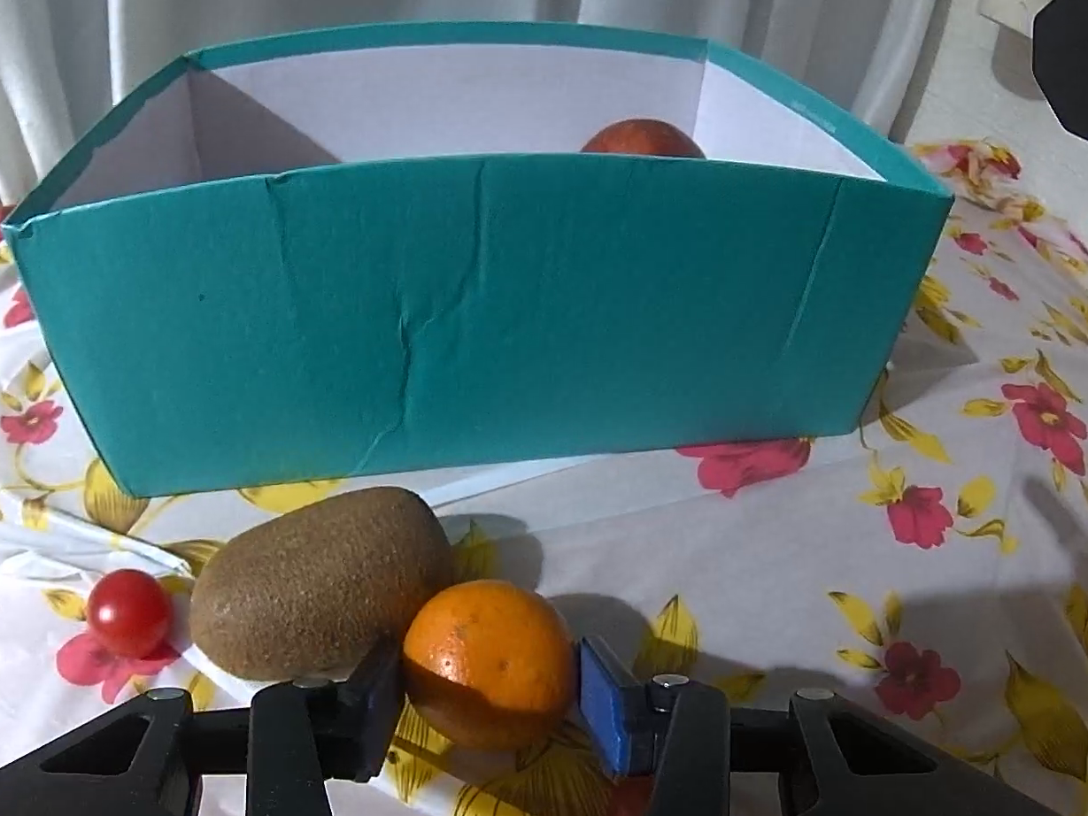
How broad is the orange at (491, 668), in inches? 1.4 in.
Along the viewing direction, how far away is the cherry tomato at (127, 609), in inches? 6.4 in.
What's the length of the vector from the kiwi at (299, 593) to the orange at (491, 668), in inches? 2.1 in.
